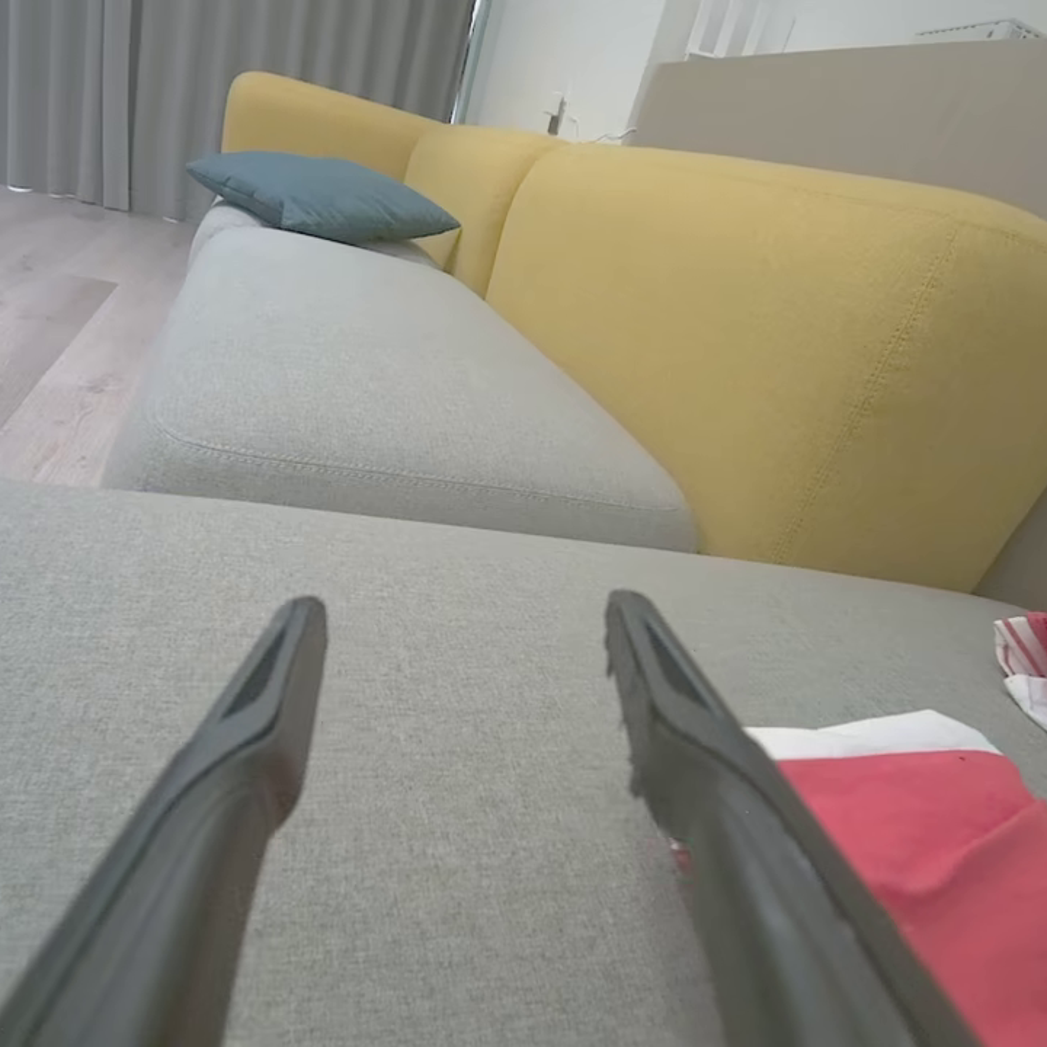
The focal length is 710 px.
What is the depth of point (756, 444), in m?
0.726
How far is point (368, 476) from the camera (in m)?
0.603
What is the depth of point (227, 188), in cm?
159.7
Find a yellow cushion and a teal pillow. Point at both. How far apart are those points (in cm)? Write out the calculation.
Yellow cushion: pixel (839, 332), depth ≈ 64.5 cm
Teal pillow: pixel (327, 198), depth ≈ 153.8 cm
Gap in the image plane ≈ 85.5 cm
Depth gap = 153.8 - 64.5 = 89.3 cm
Distance = √(gap in the image plane² + depth gap²) = √(85.5² + 89.3²) = 123.6 cm
